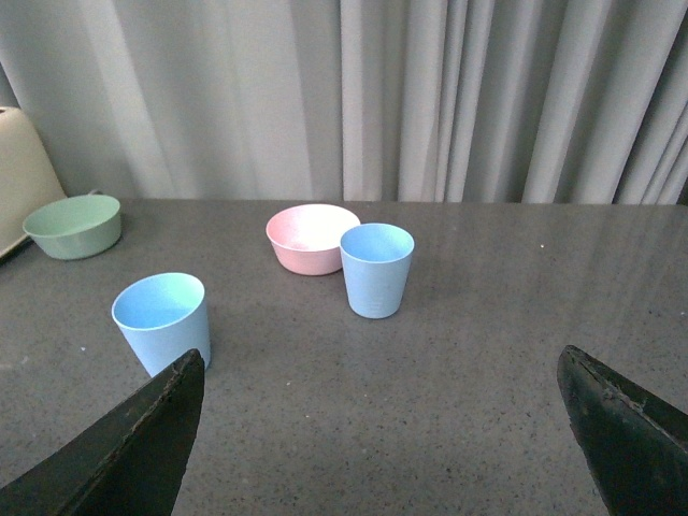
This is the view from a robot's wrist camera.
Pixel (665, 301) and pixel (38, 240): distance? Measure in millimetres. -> Roughly 777 millimetres.
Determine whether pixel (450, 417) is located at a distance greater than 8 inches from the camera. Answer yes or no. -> yes
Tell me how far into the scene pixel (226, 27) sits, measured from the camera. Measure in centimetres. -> Somewhere near 58.4 centimetres.
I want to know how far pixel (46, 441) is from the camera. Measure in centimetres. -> I'd estimate 34.4 centimetres.
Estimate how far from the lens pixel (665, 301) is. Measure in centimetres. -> 48.6 centimetres from the camera.
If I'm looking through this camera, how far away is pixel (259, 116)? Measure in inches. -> Its depth is about 25.6 inches.
